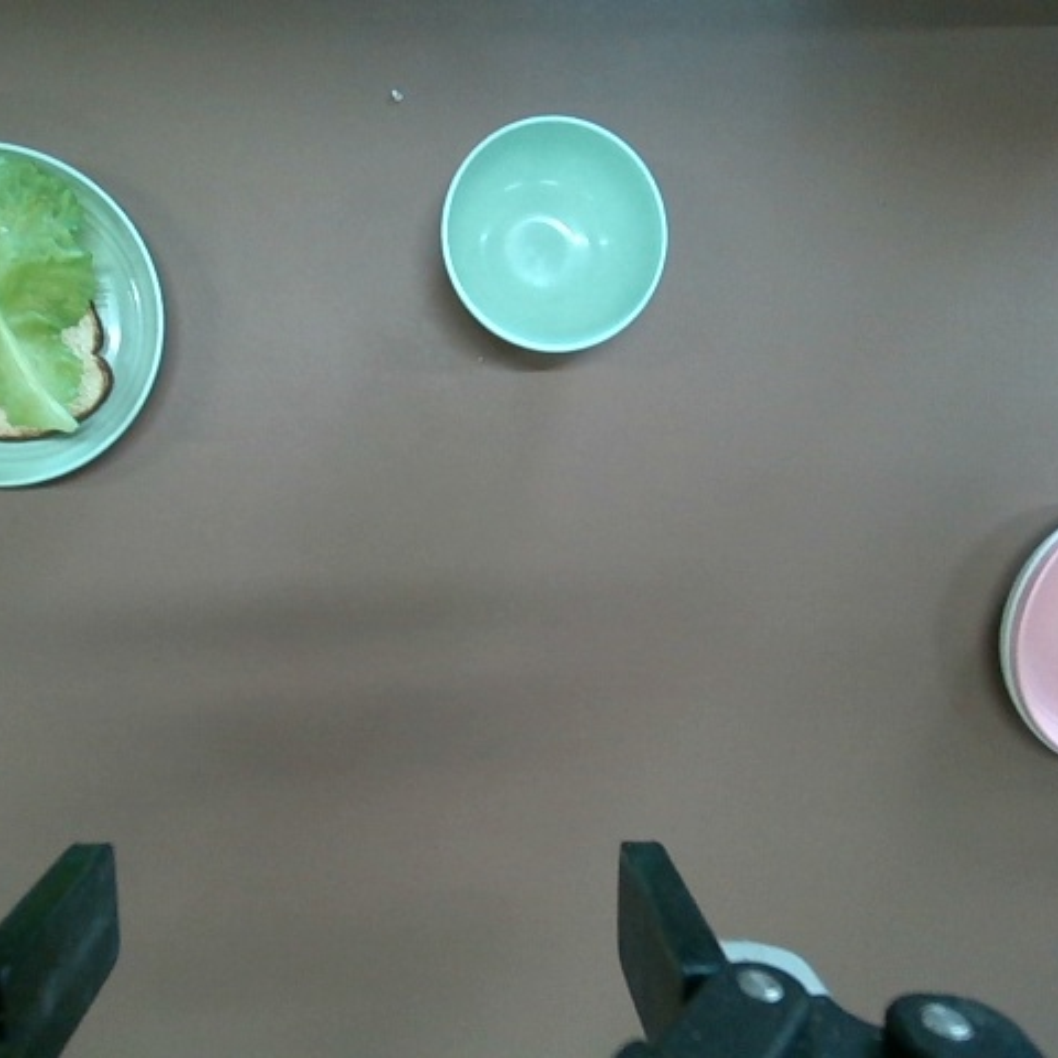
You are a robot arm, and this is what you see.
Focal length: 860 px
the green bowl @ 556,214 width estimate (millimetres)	134
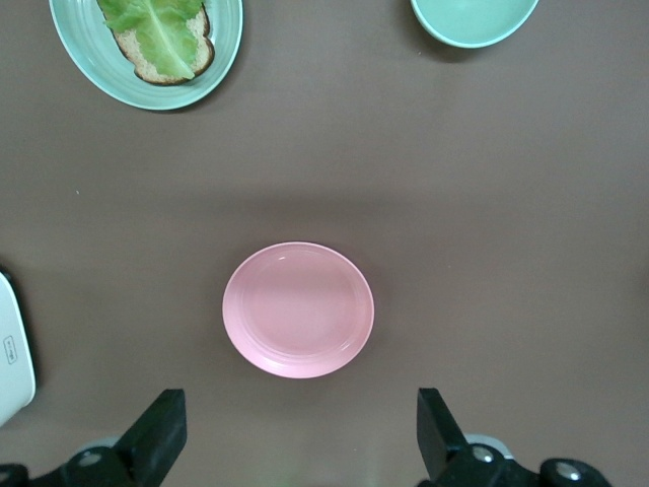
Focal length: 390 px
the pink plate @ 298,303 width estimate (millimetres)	198
